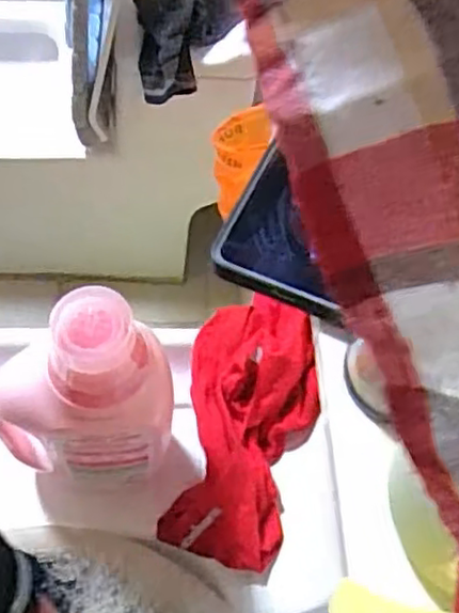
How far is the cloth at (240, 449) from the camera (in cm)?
57.3
